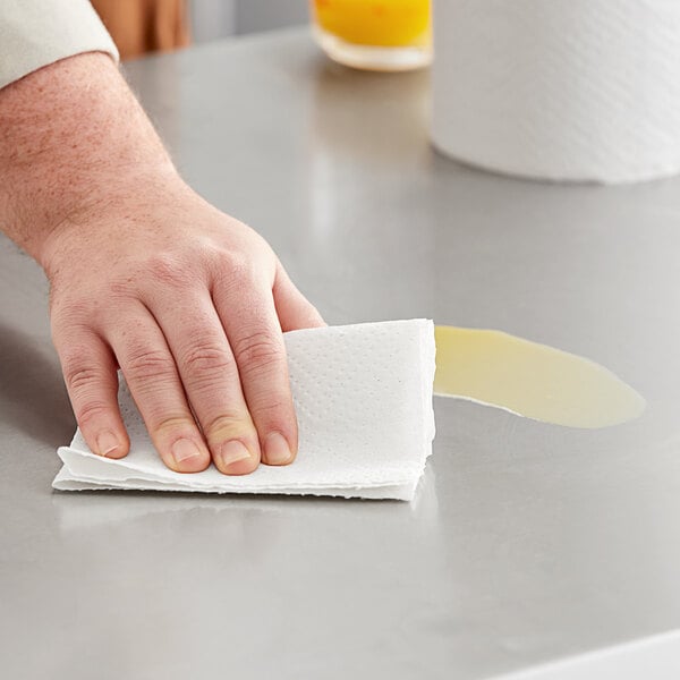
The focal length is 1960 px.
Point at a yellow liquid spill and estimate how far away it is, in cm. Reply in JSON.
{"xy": [532, 379], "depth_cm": 79.2}
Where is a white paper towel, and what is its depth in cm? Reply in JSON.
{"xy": [332, 422], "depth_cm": 72.9}
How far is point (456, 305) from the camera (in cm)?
86.1
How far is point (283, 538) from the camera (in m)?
0.680
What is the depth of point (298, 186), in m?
1.003
